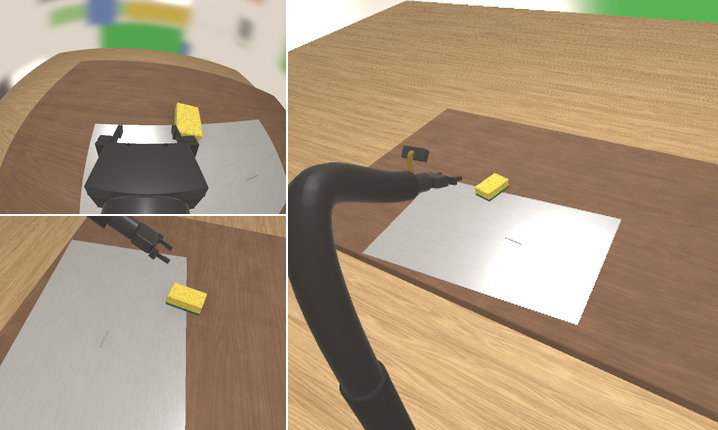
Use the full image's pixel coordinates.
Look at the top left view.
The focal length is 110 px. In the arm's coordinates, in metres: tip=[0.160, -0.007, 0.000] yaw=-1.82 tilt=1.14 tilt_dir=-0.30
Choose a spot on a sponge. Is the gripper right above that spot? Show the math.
Sponge: at (188, 120)
Spot straight below the gripper: (143, 149)
Offset right in the image: about 0.089 m
Offset up in the image: about 0.051 m
Image right, in the arm's axes = (cos(yaw), sin(yaw)) = (cos(-1.82), sin(-1.82)) = (-0.247, -0.969)
Image up, in the arm's axes = (-sin(yaw), cos(yaw)) = (0.969, -0.247)
Move = offset right * image right + offset up * image up = 0.089 * (-0.247, -0.969) + 0.051 * (0.969, -0.247) = (0.027, -0.099) m
New position = tip + move = (0.160, -0.007) + (0.027, -0.099) = (0.187, -0.106) m
Length of the move = sqrt(0.027^2 + (-0.099)^2) = 0.103 m
Lined up (within 0.02 m)? 0.103 >= 0.02, so no
